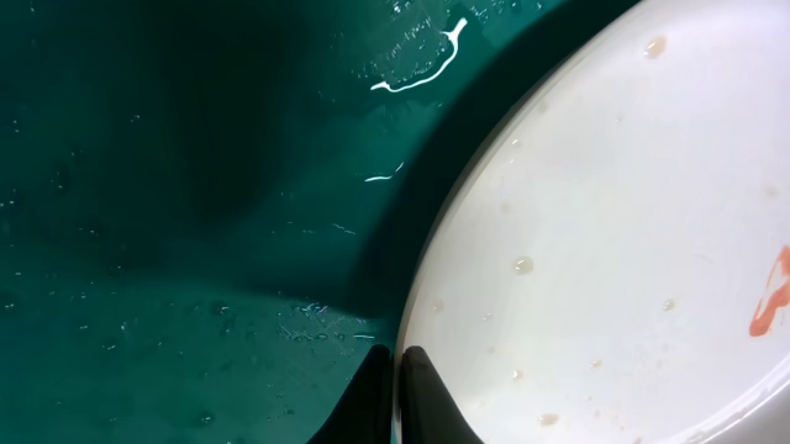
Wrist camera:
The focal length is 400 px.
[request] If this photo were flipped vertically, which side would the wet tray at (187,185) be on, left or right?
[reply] left
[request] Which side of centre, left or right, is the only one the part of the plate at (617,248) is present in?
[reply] right
